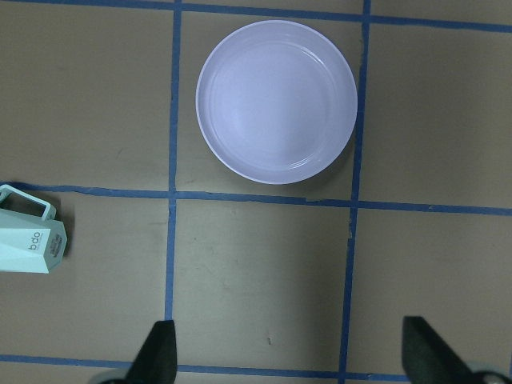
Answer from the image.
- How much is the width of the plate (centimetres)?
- 20.1 cm.
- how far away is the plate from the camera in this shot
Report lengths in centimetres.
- 48.0 cm.
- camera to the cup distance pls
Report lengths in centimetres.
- 43.2 cm.
